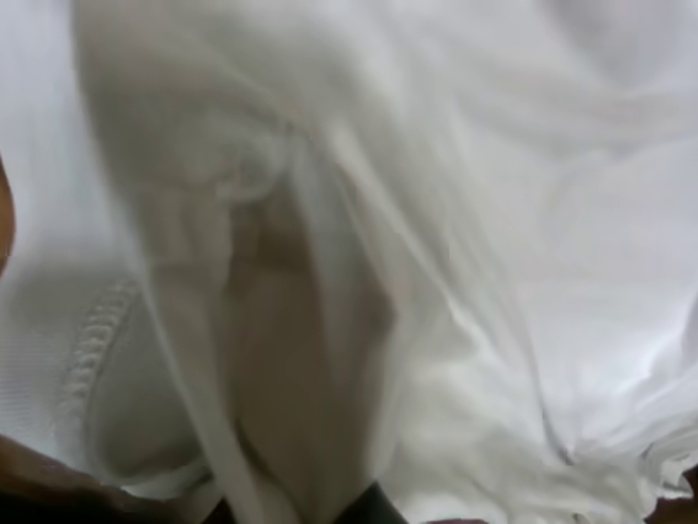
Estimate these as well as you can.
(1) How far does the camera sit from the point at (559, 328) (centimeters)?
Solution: Maybe 23.0 centimeters.
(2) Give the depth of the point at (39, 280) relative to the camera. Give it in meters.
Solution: 0.113 meters.
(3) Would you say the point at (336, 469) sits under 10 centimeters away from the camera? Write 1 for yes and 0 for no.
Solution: 1
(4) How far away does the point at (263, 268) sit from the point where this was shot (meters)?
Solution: 0.138 meters, roughly.
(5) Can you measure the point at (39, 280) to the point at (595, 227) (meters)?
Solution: It's about 0.188 meters.
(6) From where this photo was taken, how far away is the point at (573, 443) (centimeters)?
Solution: Around 35.1 centimeters.
